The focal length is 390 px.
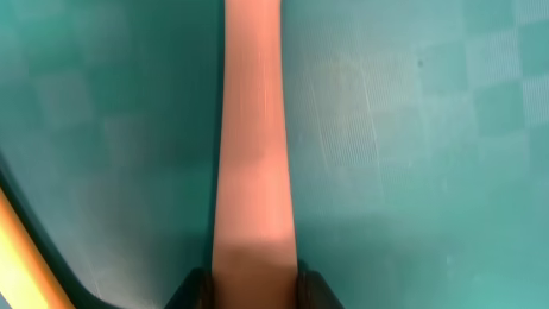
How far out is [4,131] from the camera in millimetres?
87

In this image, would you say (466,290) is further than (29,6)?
Yes

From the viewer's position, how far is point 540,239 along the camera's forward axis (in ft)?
0.34

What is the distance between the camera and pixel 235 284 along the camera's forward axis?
3.49 inches

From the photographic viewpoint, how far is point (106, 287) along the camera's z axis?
0.312 feet

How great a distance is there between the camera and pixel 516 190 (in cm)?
10.1

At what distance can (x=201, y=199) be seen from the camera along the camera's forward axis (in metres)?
0.09

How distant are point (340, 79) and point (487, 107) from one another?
3.7 cm

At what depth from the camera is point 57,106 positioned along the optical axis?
3.45 inches

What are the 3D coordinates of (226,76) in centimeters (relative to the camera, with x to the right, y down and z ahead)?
(-1.1, -1.7, 8.6)

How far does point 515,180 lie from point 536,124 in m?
0.01

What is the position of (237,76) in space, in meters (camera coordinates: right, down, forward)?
(-0.008, -0.017, 0.085)

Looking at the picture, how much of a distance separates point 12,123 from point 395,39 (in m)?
0.09

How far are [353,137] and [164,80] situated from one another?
47mm

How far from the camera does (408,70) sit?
0.303 feet

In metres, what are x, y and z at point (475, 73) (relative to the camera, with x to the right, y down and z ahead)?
(0.048, -0.020, 0.094)

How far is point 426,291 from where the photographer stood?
0.341 ft

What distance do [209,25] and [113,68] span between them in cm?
2.4

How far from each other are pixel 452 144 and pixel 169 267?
0.08 meters
